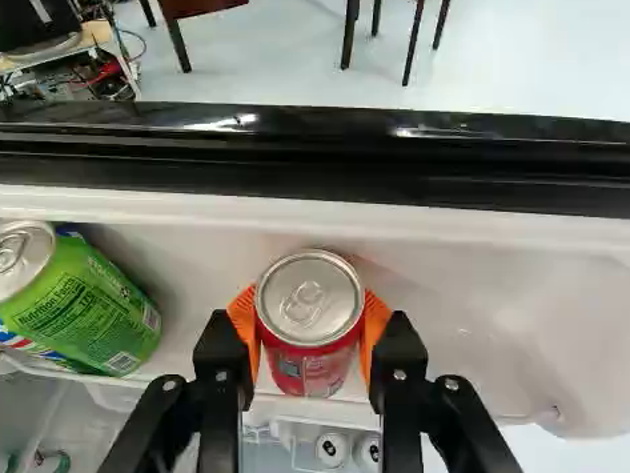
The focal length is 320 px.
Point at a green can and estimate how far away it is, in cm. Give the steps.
Pixel: (53, 289)
Edges: (35, 340), (82, 237)
Size in pixels = √((82 − 35)² + (340 − 237)²) = 113 px
Physical size ≈ 6.1 cm
Depth = focal length × physical size ÷ size in pixels = 320 × 6.1 ÷ 113 = 17.3 cm
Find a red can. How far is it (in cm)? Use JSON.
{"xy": [308, 300], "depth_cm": 14.3}
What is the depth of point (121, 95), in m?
1.373
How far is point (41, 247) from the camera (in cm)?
17.1
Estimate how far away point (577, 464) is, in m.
0.663
